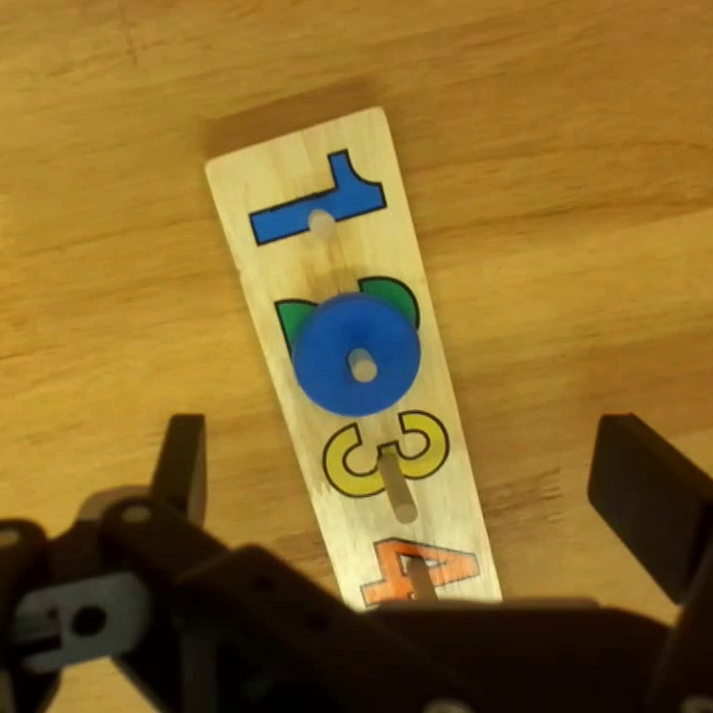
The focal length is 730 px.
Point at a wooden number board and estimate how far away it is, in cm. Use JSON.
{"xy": [309, 186], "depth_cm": 20.4}
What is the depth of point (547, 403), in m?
0.233
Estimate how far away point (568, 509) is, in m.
0.244
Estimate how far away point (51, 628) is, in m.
0.108
